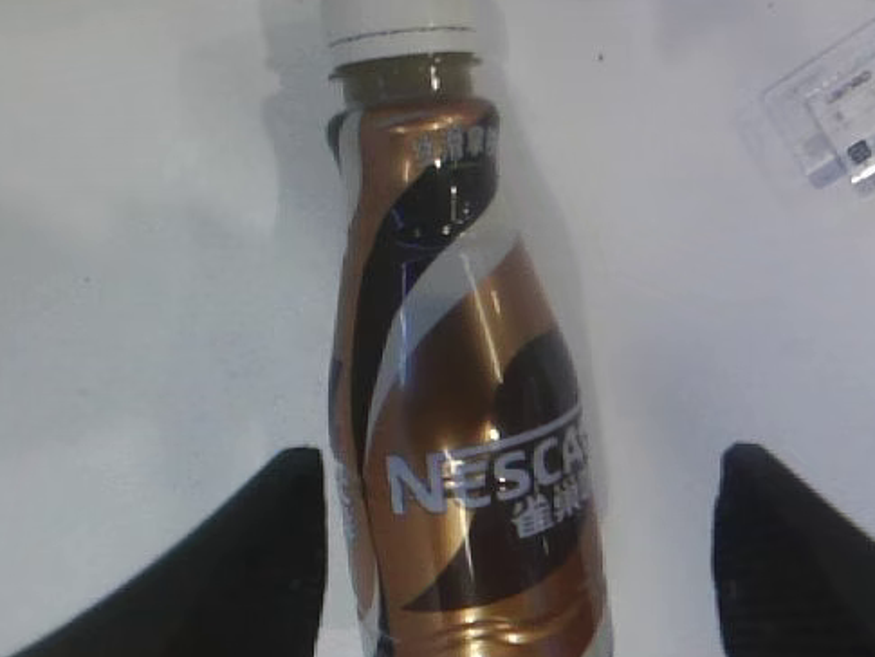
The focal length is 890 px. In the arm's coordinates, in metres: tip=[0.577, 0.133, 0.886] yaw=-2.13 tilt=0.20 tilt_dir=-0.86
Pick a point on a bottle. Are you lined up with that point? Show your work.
Bottle: at (455, 403)
Spot straight below the gripper: (502, 384)
Error right in the picture: about -0.010 m
Error up in the picture: about -0.004 m
Picture right, in the arm's axes = (cos(yaw), sin(yaw)) = (cos(-2.13), sin(-2.13)) = (-0.531, -0.848)
Picture up, in the arm's axes = (-sin(yaw), cos(yaw)) = (0.848, -0.531)
Move = error right * picture right + error up * picture up = -0.010 * (-0.531, -0.848) + (-0.004) * (0.848, -0.531) = (0.002, 0.011) m
Goal = tip + move = (0.577, 0.133) + (0.002, 0.011) = (0.579, 0.144) m
Length of the move = sqrt(0.002^2 + 0.011^2) = 0.011 m
Lined up (within 0.02 m)? 0.011 < 0.02, so yes
